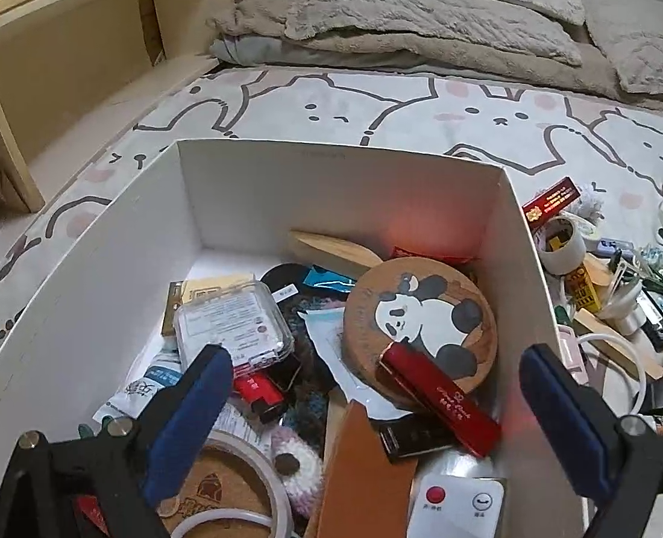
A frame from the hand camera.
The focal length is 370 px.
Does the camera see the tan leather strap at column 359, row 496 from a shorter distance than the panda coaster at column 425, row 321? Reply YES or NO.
YES
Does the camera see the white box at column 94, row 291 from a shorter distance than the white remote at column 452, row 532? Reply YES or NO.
NO
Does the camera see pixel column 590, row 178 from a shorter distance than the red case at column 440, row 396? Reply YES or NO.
NO
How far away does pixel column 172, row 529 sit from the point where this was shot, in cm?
15.1 cm
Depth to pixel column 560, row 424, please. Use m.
0.075 m
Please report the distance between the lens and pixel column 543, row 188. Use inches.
15.5 in
